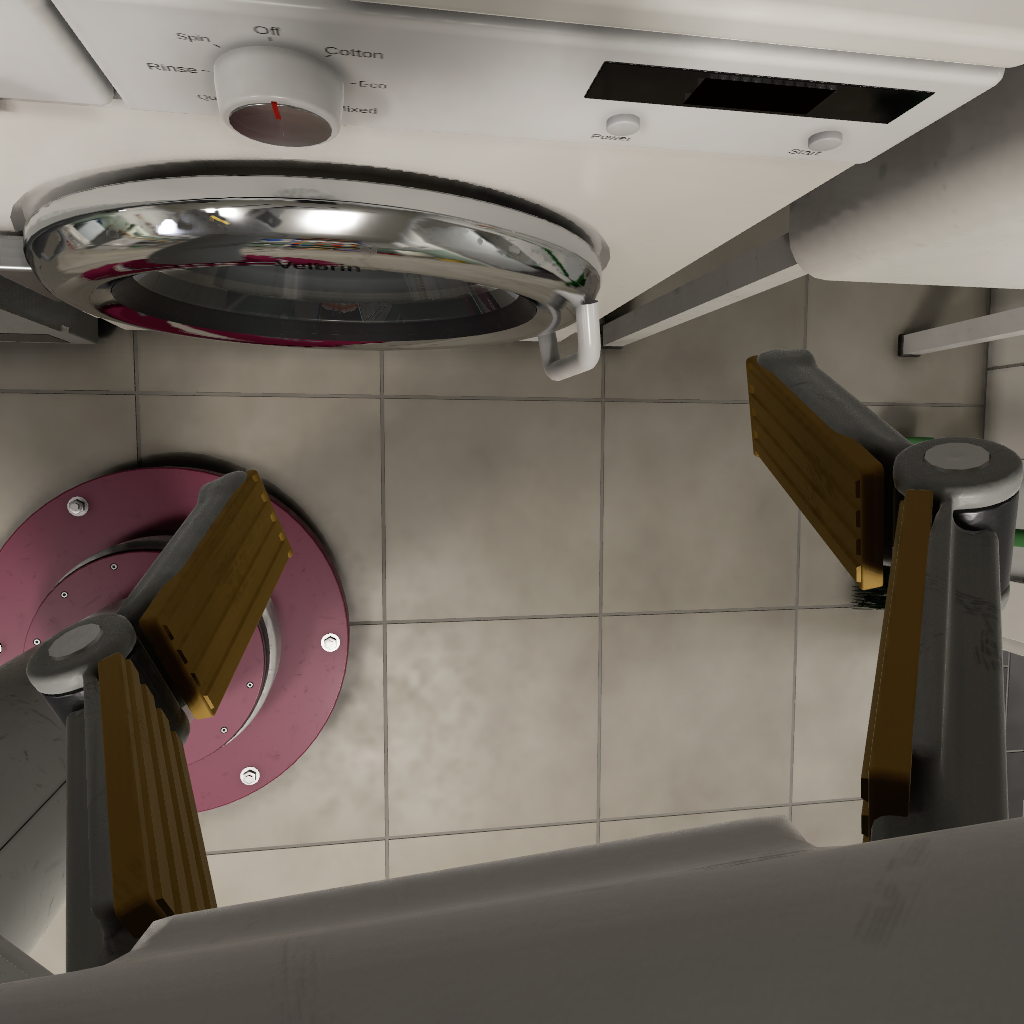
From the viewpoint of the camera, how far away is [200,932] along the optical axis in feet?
0.20

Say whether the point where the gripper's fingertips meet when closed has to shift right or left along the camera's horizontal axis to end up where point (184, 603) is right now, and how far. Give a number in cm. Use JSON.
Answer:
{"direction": "left", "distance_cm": 5.8}

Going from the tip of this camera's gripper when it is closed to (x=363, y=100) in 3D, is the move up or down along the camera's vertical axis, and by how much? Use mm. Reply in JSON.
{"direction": "up", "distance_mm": 177}

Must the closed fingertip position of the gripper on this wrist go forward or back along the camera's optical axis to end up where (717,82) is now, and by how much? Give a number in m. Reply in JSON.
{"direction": "forward", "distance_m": 0.149}

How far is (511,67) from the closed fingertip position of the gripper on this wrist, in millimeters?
223

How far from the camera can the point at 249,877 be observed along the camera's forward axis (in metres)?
1.11

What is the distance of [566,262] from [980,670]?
485 millimetres

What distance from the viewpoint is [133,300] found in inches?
24.95

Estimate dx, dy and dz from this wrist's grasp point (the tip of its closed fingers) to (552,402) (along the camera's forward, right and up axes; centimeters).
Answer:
(96.6, 6.2, 15.6)

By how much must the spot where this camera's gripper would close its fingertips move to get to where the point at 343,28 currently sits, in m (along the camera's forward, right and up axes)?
(0.110, -0.061, 0.172)

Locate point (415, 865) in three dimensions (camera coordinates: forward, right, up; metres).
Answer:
(1.156, -0.147, -0.538)

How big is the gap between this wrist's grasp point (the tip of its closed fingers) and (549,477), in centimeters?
97.7

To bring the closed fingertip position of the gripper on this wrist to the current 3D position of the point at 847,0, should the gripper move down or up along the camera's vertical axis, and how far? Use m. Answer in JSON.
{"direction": "up", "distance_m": 0.182}

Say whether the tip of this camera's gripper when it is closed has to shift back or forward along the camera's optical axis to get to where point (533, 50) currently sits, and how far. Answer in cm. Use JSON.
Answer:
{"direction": "forward", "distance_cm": 12.6}

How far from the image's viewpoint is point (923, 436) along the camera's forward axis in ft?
4.10

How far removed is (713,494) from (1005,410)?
0.50m

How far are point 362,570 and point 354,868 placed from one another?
0.45 meters

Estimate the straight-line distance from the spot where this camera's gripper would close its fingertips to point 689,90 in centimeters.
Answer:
24.8

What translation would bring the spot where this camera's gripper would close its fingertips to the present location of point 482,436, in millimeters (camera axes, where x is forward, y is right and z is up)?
(952, -42, 104)

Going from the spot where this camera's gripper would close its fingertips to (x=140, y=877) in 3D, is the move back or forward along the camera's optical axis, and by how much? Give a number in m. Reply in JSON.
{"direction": "back", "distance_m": 0.089}
